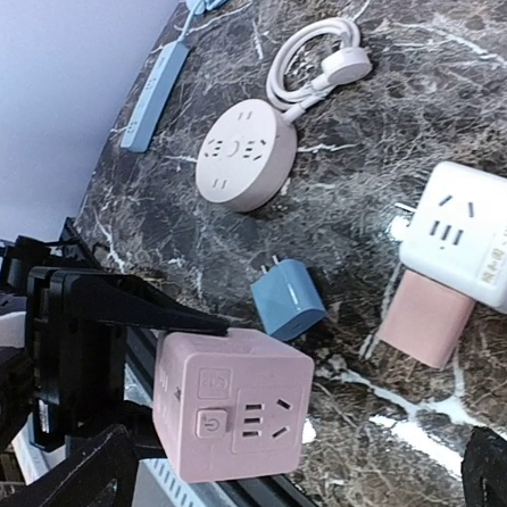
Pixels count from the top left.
The end effector reaches the white cube socket located at (475, 235) with its fingertips after moving 77 mm right, 27 mm up and 87 mm forward.
The side of the gripper that the pink adapter located at (233, 392) is on is the left.
Moving straight along its axis, the tool tip reaches the level of the pink adapter located at (233, 392) after 47 mm.
